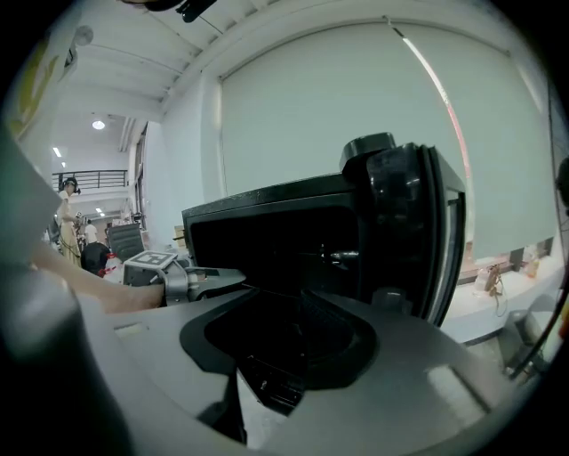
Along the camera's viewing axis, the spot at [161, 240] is 61.4 in out.
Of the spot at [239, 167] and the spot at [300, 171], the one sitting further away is the spot at [239, 167].
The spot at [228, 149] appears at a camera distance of 38.4 in.
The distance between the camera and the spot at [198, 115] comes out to 32.5 in.
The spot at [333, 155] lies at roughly 25.5 in from the camera.
